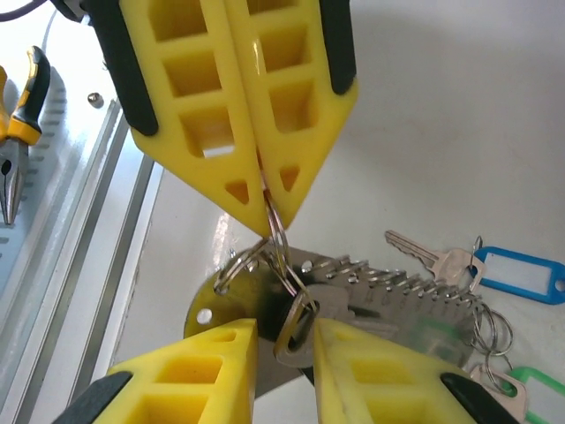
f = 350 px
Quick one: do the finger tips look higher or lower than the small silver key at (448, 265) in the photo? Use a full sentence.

The finger tips are lower in the photo.

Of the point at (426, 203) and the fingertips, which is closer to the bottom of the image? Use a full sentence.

The fingertips are closer to the bottom edge than the point at (426, 203).

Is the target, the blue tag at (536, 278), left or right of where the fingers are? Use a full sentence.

With the gripper as reference, the blue tag at (536, 278) sits to the right.

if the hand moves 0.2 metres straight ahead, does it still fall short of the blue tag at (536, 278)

No

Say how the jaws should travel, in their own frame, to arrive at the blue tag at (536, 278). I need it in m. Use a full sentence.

In the end effector's own frame, reaching the blue tag at (536, 278) takes a move of 0.129 metres to the right, 0.038 metres down and 0.075 metres forward.

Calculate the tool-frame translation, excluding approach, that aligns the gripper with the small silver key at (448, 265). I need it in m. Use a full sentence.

The alignment correction needed for the small silver key at (448, 265) in the tool frame is 0.088 metres to the right and 0.037 metres down.

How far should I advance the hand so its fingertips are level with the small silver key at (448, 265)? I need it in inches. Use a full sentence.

The remaining forward travel before the fingers are even with the small silver key at (448, 265) is 3.3 inches.

